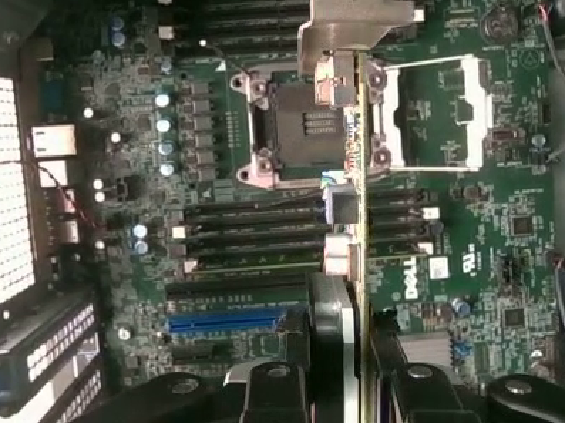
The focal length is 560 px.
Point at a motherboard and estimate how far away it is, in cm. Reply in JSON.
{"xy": [215, 155], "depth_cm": 33.9}
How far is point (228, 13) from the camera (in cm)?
33.6
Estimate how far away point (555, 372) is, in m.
0.354
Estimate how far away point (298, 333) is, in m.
0.132
